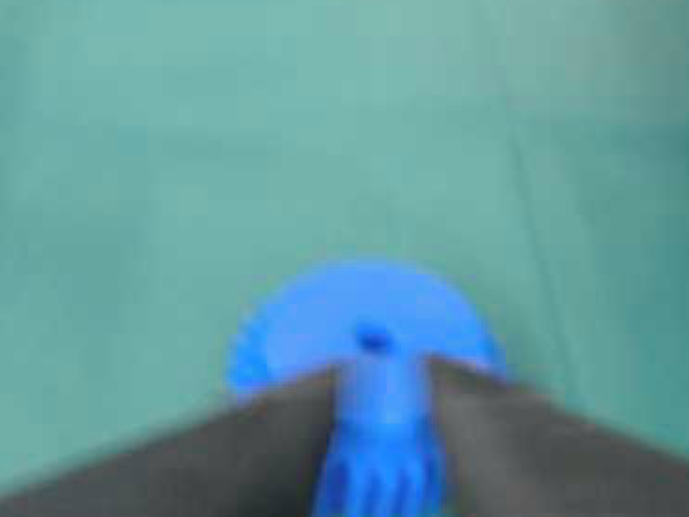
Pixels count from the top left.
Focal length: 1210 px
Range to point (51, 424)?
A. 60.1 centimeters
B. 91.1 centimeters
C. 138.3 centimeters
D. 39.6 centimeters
D.
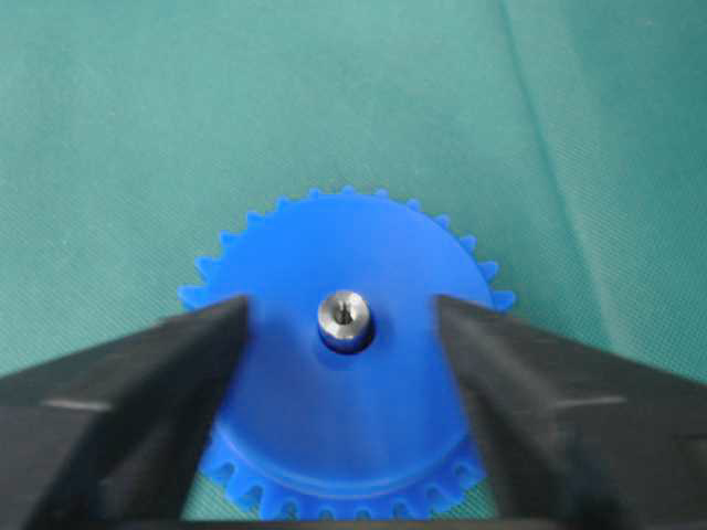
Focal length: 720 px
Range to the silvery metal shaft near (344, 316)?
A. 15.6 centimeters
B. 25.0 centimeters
A.
